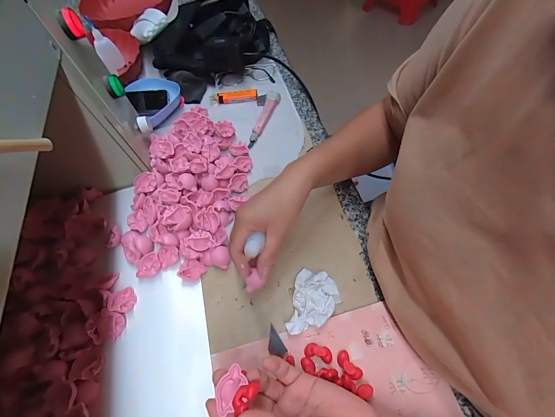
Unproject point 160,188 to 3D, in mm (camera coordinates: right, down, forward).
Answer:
(-176, -30, 405)

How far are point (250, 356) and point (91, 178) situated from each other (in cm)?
35.4

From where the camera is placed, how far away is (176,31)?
61.3 cm

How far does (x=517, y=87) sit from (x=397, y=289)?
8.35 inches

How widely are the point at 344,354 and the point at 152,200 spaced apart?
328 mm

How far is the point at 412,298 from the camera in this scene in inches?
11.25

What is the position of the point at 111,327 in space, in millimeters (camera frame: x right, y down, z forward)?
(-205, 146, 329)

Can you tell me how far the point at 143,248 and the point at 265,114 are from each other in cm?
30.8

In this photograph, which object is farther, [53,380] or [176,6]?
[176,6]

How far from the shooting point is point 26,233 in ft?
1.207

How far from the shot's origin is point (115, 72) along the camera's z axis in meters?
0.644

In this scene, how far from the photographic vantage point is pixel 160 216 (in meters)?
0.377

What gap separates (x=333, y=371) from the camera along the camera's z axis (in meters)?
0.295

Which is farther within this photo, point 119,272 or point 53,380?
point 119,272

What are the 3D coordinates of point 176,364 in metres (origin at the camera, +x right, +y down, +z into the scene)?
(-0.129, 0.199, 0.340)

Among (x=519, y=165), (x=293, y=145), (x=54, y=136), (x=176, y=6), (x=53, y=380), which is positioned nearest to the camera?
(x=519, y=165)

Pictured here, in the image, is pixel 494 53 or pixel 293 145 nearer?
pixel 494 53

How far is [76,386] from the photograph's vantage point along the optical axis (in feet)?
0.950

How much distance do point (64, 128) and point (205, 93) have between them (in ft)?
0.877

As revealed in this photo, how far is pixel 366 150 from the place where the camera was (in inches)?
14.52

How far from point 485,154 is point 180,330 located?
38.3 cm

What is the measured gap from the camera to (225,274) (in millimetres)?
370

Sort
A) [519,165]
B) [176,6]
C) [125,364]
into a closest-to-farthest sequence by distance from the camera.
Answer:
[519,165] < [125,364] < [176,6]
